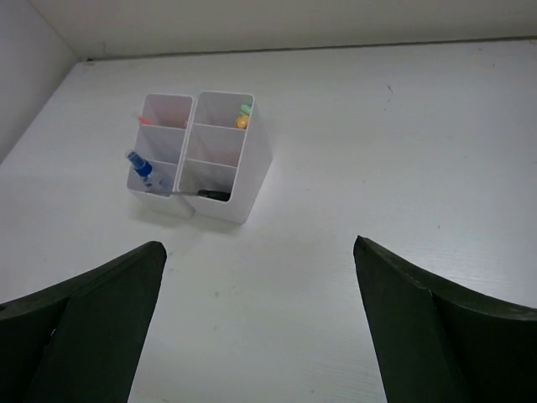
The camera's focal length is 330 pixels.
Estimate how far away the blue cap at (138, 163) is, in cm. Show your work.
True size ≈ 4.2 cm
Opposite edges: (127, 152), (149, 174)
Apparent size = √((149 − 127)² + (174 − 152)²) = 31 px
Depth = focal length × true size ÷ apparent size = 330 × 4.2 ÷ 31 = 44.7 cm
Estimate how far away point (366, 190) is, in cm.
50.3
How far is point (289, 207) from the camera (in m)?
0.518
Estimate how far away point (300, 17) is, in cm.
66.1
